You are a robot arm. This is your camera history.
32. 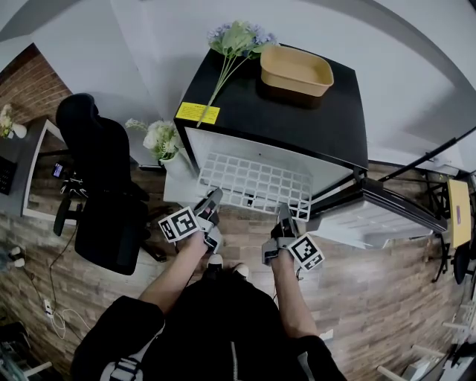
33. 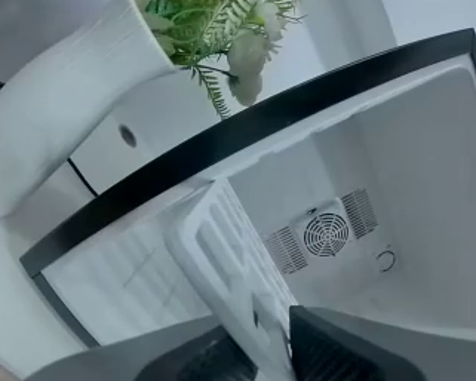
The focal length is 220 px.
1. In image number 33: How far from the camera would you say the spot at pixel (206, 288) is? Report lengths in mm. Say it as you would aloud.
seventy-three millimetres
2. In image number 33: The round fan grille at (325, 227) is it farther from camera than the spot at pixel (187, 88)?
no
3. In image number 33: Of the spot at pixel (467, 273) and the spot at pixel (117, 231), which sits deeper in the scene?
the spot at pixel (467, 273)
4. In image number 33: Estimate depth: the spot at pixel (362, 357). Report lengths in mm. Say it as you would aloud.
fifty-three millimetres
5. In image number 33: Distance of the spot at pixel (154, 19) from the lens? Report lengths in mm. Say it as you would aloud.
one hundred twenty-eight millimetres
